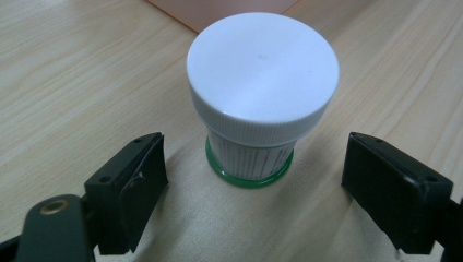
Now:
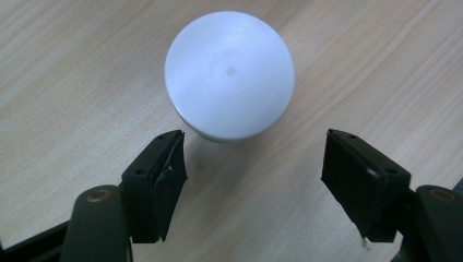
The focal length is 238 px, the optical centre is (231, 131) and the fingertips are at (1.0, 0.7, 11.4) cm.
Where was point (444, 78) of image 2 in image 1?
out of view
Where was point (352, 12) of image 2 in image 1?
[368, 56]
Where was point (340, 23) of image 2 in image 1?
[359, 66]
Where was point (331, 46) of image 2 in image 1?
[357, 85]
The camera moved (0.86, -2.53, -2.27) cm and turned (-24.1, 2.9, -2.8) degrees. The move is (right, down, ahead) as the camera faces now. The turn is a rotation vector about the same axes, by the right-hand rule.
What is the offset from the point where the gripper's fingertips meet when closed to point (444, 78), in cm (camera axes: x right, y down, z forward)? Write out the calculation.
In image 1: out of view, so can't triangulate
Depth by eye ≈ 14.2 cm
Right of the camera ≈ 12.9 cm
Down from the camera ≈ -3.2 cm
Offset = (right, down, depth) - fingertips = (12.9, -3.2, 14.2) - (1.0, 0.7, 11.4) = (11.9, -3.9, 2.8) cm
Between the fingers? no
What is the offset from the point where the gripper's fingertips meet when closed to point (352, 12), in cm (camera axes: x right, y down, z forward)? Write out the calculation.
In image 1: (368, 56)
Lens distortion: small
Corrected for the turn = (368, 56) rotated by (24.1, -2.9, 2.8) degrees = (392, -66)
Parallax in y = -66 - 12 = -78 px
Pixels from centre = -66 - 131 = -197 px
Depth = (focal length * move down - pixels from centre * move ahead) / parallax = (238 * (-2.53) - (-197) * (-2.27)) / (-78) = (-602.14 - 447.19) / (-78) = -1049.33 / (-78) = 13.5 cm
Right of the camera = (x - centre x) * depth / focal length = (352 - 231) * 13.5 / 238 = 6.9 cm
Down from the camera = (y - centre y) * depth / focal length = (12 - 131) * 13.5 / 238 = -6.8 cm
Offset = (right, down, depth) - fingertips = (6.9, -6.8, 13.5) - (1.0, 0.7, 11.4) = (5.9, -7.5, 2.1) cm
Between the fingers? no
